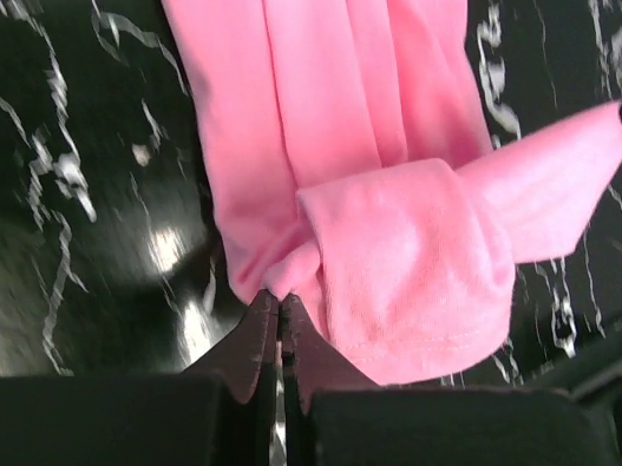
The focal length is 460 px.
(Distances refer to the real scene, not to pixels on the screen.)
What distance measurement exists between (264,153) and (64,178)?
90 mm

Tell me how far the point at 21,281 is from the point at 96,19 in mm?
120

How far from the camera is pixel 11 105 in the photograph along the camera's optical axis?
0.187m

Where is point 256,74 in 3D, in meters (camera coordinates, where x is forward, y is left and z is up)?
(0.223, 0.026, 0.076)

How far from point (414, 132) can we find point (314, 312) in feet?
0.472

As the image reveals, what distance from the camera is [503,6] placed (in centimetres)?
31.4

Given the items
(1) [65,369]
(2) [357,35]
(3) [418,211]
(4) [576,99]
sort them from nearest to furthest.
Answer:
1. (3) [418,211]
2. (1) [65,369]
3. (2) [357,35]
4. (4) [576,99]

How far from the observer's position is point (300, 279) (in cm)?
14.8

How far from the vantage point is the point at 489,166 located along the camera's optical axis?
19.5 centimetres

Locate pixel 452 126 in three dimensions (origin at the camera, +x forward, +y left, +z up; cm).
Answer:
(26.3, -7.9, 5.9)

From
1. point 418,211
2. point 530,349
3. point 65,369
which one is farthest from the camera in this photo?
point 530,349

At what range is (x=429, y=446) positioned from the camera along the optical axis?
0.103 feet

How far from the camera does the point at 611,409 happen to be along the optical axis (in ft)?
1.149

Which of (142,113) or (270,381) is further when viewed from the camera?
(142,113)

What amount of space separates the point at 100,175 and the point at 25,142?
3.2 centimetres

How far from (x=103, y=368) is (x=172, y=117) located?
120mm

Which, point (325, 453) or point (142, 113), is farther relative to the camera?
point (142, 113)

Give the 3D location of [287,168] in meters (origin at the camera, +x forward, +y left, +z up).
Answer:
(0.226, 0.012, 0.032)

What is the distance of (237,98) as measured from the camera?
0.716 feet

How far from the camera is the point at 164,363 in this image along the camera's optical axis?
210 millimetres

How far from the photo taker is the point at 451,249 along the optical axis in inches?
6.79

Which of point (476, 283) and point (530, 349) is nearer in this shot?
point (476, 283)

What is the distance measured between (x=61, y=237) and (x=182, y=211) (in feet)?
0.176
